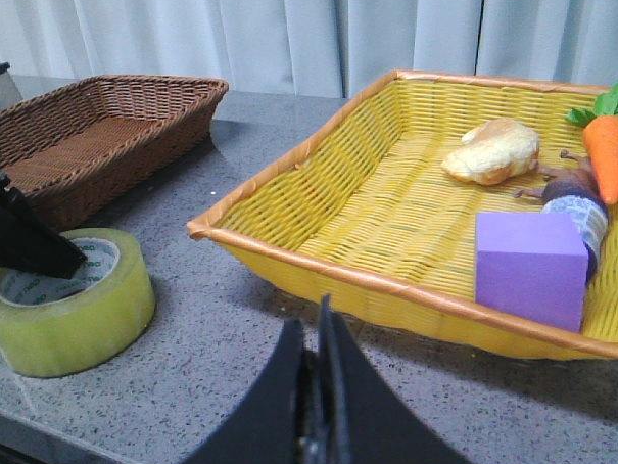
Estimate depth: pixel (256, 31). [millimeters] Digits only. 791
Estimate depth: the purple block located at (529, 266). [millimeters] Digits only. 294
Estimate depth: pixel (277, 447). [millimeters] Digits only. 68
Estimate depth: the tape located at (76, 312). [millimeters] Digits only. 325
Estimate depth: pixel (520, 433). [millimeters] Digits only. 283
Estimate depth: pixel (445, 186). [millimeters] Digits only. 508
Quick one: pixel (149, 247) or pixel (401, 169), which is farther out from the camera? pixel (401, 169)
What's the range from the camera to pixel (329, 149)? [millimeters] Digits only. 503
